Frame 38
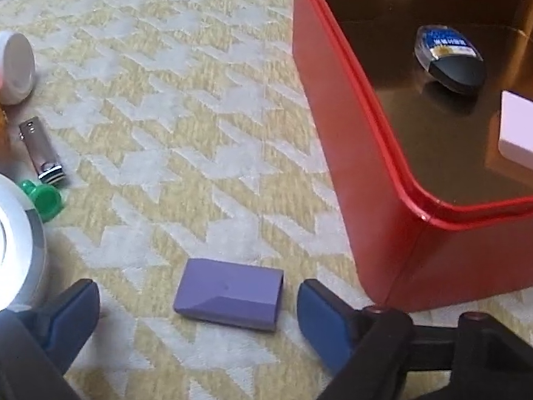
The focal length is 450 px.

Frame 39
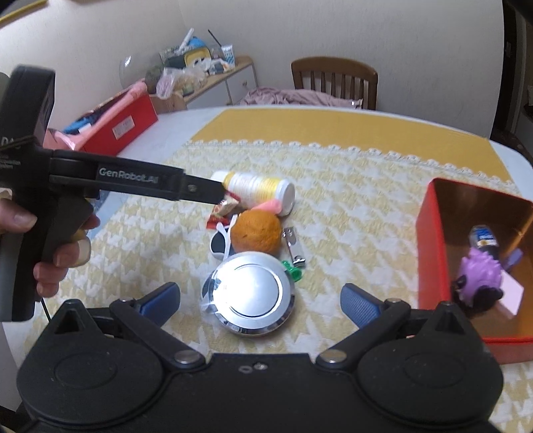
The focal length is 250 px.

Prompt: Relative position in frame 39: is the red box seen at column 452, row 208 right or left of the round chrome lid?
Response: Right

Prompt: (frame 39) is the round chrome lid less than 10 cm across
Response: Yes

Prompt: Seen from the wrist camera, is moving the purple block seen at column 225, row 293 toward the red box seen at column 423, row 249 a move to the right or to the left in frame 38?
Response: Right

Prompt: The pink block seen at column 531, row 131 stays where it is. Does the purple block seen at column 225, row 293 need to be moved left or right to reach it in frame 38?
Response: Right

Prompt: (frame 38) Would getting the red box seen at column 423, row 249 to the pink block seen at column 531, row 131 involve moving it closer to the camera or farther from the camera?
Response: Farther

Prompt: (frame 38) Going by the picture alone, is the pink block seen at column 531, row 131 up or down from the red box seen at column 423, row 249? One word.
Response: Up

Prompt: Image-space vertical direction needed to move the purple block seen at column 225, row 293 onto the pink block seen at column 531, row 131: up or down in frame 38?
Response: Up

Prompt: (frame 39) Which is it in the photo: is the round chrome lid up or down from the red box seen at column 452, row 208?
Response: Down

